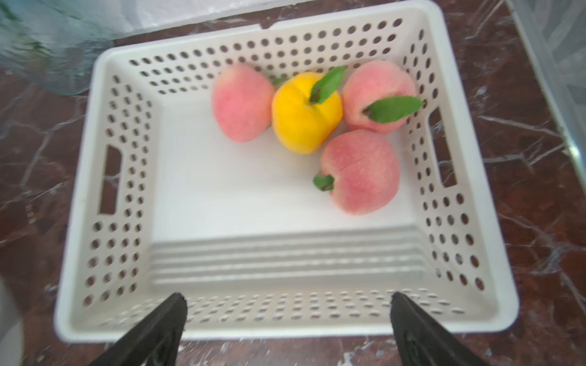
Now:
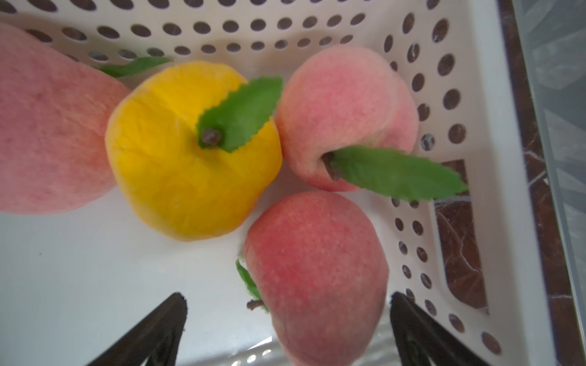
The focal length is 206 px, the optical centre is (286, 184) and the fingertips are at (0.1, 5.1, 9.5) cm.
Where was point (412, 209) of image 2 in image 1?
[418, 130]
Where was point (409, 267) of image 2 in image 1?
[420, 171]
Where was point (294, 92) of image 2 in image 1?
[350, 82]
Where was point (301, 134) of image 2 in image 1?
[352, 99]
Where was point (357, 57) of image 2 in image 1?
[379, 63]
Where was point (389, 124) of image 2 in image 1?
[395, 89]
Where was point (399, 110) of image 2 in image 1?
[402, 84]
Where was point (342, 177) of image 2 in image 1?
[374, 120]
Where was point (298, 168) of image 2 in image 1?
[351, 119]
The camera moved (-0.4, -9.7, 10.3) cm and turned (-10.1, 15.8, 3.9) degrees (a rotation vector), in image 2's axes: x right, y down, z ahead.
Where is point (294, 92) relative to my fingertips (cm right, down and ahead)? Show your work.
Same point in image 1: (350, 82)
Lens distortion: small, but non-square pixels can throw off triangulation
Depth: about 9.1 cm
Right of the camera: about 0.4 cm
Down from the camera: about -3.8 cm
Offset = (right, down, depth) - fingertips = (0.4, -3.8, 9.1) - (0.1, 5.1, 9.5) = (0.3, -8.9, -0.4) cm
Would closing now pinch that exact spot? no
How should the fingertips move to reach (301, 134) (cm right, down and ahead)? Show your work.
Same point in image 1: (352, 99)
Lens distortion: small, but non-square pixels can throw off triangulation
Depth: about 9.4 cm
Right of the camera: about 0.7 cm
Down from the camera: about -2.1 cm
Offset = (right, down, depth) - fingertips = (0.7, -2.1, 9.4) - (0.1, 5.1, 9.5) = (0.6, -7.2, -0.1) cm
Would closing now pinch that exact spot? no
